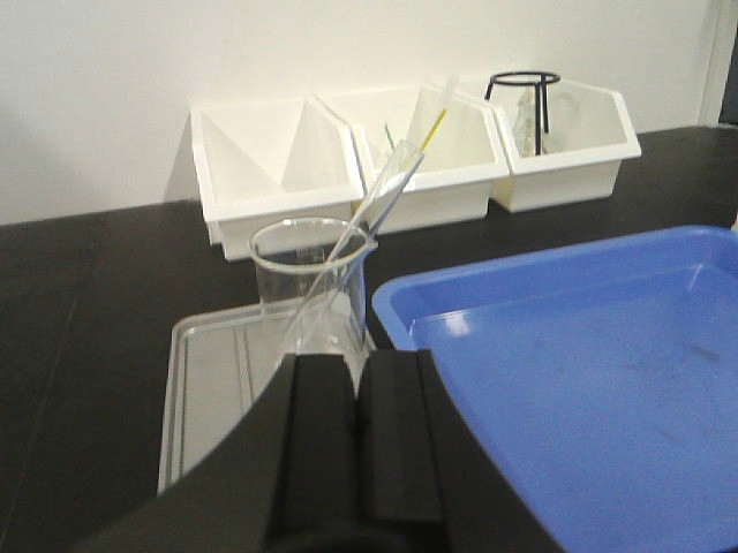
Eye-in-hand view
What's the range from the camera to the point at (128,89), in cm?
Close to 66.9 centimetres.
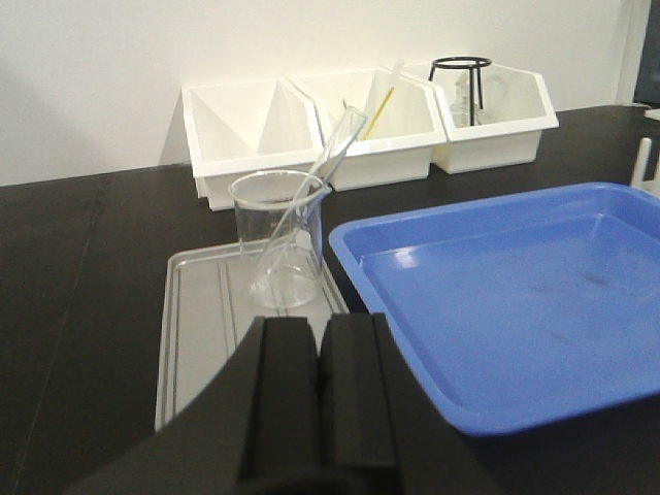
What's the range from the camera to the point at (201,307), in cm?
Close to 42.9 centimetres.
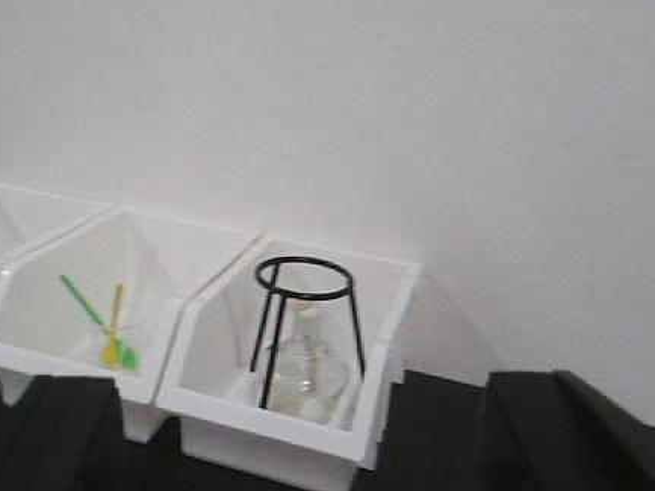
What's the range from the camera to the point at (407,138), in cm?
Close to 66.8 centimetres.
